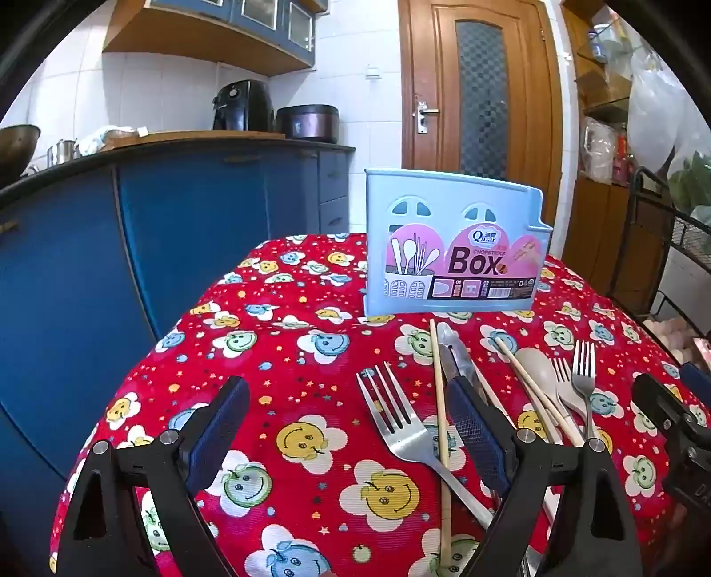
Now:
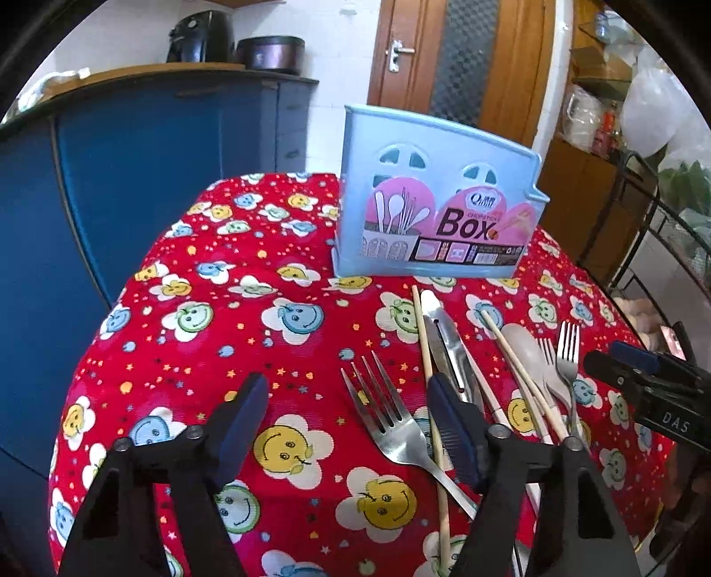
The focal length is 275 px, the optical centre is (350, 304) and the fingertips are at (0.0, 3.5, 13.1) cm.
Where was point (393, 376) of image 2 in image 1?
[407, 390]
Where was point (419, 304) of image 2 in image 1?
[435, 334]
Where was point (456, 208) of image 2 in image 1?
[462, 247]
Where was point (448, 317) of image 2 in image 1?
[462, 343]
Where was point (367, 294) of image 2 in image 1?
[389, 326]
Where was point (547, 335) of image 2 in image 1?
[562, 355]
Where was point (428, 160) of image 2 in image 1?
[432, 208]
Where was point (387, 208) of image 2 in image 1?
[402, 252]
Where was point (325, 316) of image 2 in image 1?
[351, 342]
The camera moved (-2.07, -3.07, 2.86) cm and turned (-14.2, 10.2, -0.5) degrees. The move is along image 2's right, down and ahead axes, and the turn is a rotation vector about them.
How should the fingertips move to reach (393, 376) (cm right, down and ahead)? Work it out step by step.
Same point in image 1: (407, 390)
Lens distortion: small
Without the rotation = (407, 390) rotated by (14.2, -10.2, 0.5) degrees = (355, 318)
Shift in y = 318 - 376 = -58 px
Pixels from centre = 318 - 304 = 14 px
Depth = (focal length × move down - pixels from centre × move ahead) / shift = (275 × (-3.07) - 14 × 2.86) / (-58) = (-844.25 - 40.04) / (-58) = -884.29 / (-58) = 15.2 cm
Right of the camera ≈ 2.5 cm
Down from the camera ≈ 4.1 cm
Offset = (right, down, depth) - fingertips = (2.5, 4.1, 15.2) - (0.0, 3.5, 13.1) = (2.5, 0.6, 2.1) cm
Would the fingertips close on that exact spot? no
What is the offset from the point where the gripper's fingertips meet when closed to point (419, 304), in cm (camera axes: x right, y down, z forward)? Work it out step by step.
Same point in image 1: (435, 334)
Lens distortion: small
Without the rotation = (435, 334) rotated by (14.2, -10.2, 0.5) degrees = (384, 266)
Shift in y = 266 - 304 = -38 px
Pixels from centre = 266 - 304 = -38 px
Depth = (focal length × move down - pixels from centre × move ahead) / shift = (275 × (-3.07) - (-38) × 2.86) / (-38) = (-844.25 - (-108.68)) / (-38) = -735.57 / (-38) = 19.4 cm
Right of the camera = (x - centre x) × depth / focal length = (419 - 350) × 19.4 / 275 = 4.9 cm
Down from the camera = (y - centre y) × depth / focal length = (304 - 304) × 19.4 / 275 = 0.0 cm
Offset = (right, down, depth) - fingertips = (4.9, 0.0, 19.4) - (0.0, 3.5, 13.1) = (4.9, -3.5, 6.3) cm
Would the fingertips close on that exact spot? no
